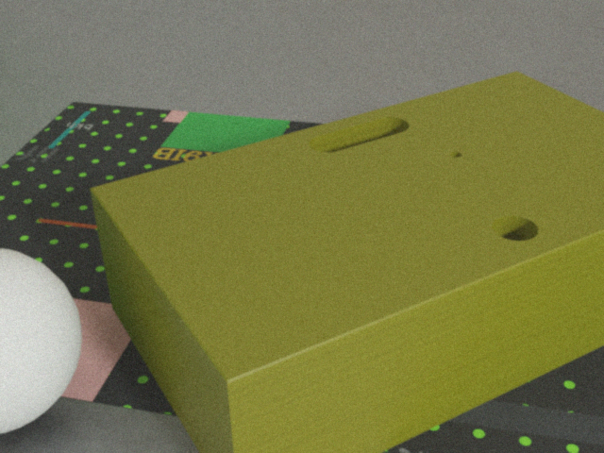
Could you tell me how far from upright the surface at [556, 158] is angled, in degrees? about 90 degrees
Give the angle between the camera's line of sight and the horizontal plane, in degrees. about 33 degrees
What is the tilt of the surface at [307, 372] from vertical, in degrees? about 0 degrees
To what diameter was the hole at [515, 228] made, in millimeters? about 14 mm
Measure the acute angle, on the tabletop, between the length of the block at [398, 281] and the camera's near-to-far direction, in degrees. about 61 degrees
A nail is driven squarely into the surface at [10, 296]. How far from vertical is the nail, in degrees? about 36 degrees
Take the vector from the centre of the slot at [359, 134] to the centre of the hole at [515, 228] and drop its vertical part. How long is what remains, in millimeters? about 79 mm
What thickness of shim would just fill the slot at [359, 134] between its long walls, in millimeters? about 14 mm
